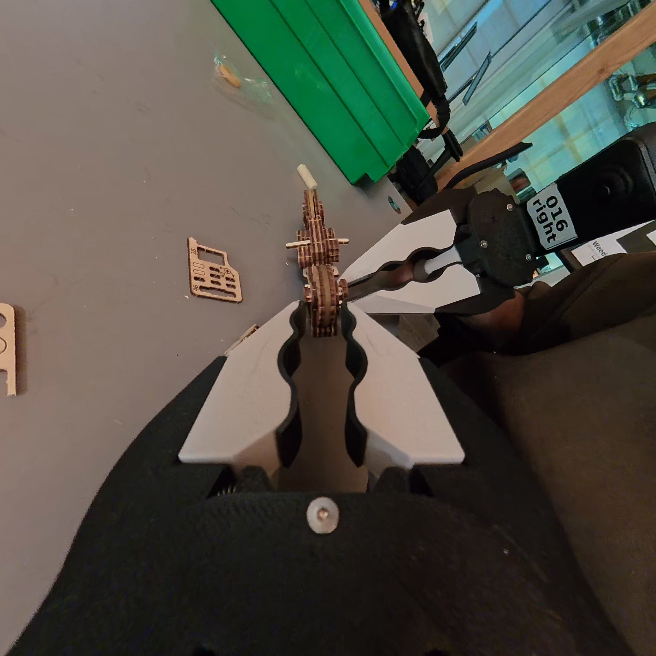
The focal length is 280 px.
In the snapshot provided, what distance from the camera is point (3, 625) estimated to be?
0.072m

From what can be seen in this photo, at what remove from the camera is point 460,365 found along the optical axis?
31.0 centimetres

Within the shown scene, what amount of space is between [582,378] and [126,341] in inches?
11.55

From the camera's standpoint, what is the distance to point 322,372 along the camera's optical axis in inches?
7.50

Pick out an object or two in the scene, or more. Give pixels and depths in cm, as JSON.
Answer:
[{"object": "green bin", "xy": [337, 81], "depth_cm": 30.3}, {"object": "wooden motorcycle model", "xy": [314, 245], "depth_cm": 17.3}, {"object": "small cut-out wooden scrap", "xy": [213, 271], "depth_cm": 15.8}, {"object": "grey table", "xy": [106, 177], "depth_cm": 14.1}, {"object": "white peg", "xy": [307, 175], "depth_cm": 27.8}]

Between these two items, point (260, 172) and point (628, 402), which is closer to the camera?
point (628, 402)

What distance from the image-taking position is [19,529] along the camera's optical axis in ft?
0.262

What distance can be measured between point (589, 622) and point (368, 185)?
0.462 metres

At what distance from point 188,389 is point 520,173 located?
5874mm

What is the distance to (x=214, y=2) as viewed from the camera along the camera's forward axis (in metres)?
0.303

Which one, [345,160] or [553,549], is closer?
[553,549]

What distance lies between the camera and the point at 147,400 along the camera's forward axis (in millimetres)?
114

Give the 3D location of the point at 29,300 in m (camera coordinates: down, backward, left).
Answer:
(-0.010, -0.101, 0.110)

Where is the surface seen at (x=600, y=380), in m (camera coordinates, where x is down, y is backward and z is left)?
(0.038, -0.200, -0.198)

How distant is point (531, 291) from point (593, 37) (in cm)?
572.3

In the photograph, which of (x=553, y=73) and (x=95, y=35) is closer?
(x=95, y=35)

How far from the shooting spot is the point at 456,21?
4358mm

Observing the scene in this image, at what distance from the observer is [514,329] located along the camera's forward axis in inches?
13.60
